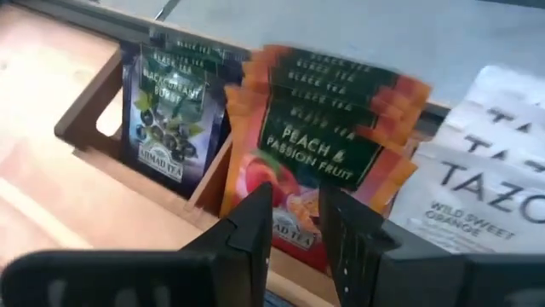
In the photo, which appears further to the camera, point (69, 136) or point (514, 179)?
point (69, 136)

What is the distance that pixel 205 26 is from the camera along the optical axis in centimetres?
146.1

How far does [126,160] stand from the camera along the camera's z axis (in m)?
0.167

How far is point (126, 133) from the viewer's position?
0.536 ft

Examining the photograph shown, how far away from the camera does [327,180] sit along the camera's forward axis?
4.23 inches

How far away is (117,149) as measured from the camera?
167 millimetres

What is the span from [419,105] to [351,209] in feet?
0.148

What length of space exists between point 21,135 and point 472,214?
31.8 centimetres

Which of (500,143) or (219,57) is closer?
(500,143)

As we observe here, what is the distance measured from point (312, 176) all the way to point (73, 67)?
0.867 ft

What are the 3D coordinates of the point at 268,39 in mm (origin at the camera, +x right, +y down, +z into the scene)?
(-19, -549, 1322)

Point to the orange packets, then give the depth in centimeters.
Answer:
(328,153), 10.7 centimeters

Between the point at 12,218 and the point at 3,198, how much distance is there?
22 millimetres

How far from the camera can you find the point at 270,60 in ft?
0.383

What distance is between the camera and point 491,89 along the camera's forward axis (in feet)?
0.280

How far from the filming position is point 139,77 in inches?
6.08

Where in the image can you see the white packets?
(481, 182)

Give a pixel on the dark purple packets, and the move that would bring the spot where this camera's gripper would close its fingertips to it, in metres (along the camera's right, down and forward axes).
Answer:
(171,115), offset (-0.066, -0.039, 0.042)

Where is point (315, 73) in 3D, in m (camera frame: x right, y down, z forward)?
(0.017, -0.031, 0.106)

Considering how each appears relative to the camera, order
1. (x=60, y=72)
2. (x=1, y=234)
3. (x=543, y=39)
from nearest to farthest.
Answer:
(x=1, y=234) → (x=60, y=72) → (x=543, y=39)
